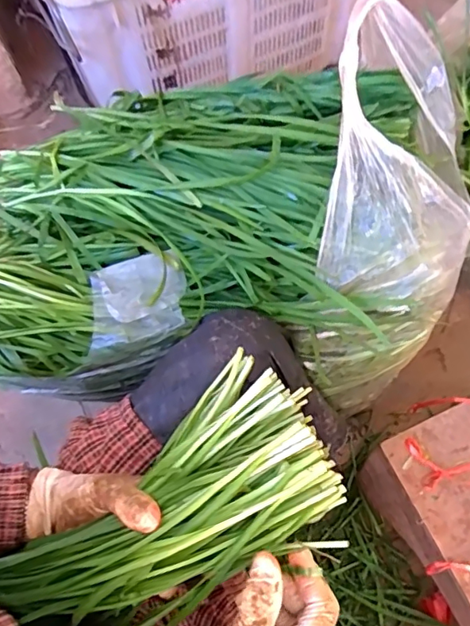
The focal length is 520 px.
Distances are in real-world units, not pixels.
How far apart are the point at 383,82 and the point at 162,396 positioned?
0.43 metres

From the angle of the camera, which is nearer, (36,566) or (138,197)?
(36,566)

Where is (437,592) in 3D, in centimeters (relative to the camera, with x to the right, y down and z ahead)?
(32.2, 44.6, 75.1)

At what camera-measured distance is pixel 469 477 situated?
602 mm

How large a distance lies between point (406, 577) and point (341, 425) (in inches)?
12.64

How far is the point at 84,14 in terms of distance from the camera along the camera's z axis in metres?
0.99

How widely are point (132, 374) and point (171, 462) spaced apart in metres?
0.20

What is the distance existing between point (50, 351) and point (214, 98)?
0.37m

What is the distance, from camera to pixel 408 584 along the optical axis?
779mm

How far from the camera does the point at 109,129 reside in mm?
619

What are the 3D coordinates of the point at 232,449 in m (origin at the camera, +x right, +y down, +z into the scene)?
(-0.002, 0.108, 0.391)

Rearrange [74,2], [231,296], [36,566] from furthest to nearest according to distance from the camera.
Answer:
1. [74,2]
2. [231,296]
3. [36,566]

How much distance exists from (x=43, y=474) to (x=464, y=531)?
0.48 metres

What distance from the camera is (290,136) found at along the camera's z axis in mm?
599

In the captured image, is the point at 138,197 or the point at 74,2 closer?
the point at 138,197

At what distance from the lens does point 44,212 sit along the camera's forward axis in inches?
23.64

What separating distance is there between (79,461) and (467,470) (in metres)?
0.45

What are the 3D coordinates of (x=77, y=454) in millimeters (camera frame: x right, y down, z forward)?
(-148, 137, 483)

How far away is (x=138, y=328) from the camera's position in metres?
0.54

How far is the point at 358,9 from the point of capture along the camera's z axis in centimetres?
48.3

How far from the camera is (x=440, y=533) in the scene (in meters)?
0.58

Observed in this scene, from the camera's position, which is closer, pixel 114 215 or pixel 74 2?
pixel 114 215

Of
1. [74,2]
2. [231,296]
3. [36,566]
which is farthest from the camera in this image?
[74,2]
